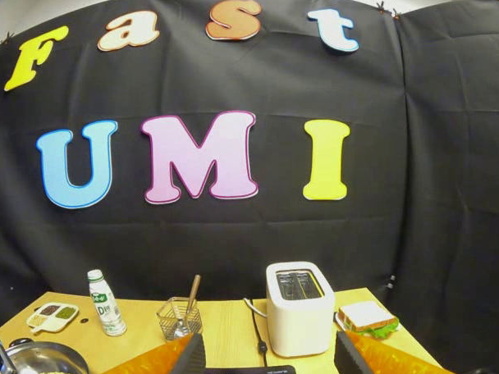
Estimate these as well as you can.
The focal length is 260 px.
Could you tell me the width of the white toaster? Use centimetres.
About 12.8 cm.

